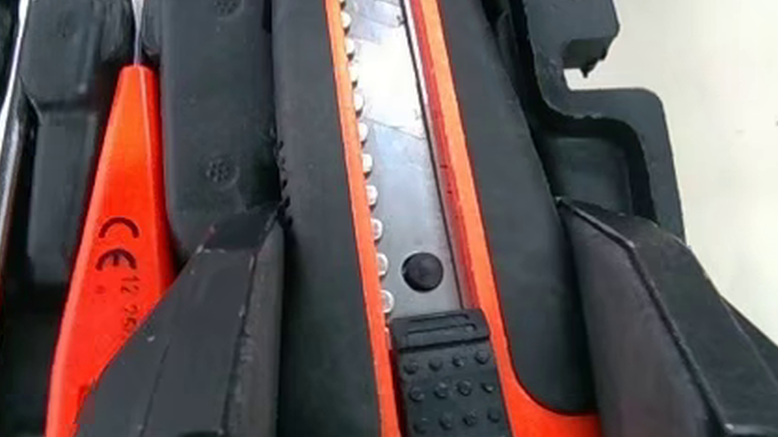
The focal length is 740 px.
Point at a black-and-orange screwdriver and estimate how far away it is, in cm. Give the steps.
Position in the image: (125, 270)
Edge pixels: (83, 239), (170, 257)
Size in the image = sqrt((170 - 83)^2 + (257 - 239)^2) = 89 px
True size: about 1.3 cm
Distance from the camera = focal length * true size / size in the image = 740 * 1.3 / 89 = 10.8 cm
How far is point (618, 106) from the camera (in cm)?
9.9
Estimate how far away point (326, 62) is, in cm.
10.6
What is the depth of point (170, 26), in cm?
11.5
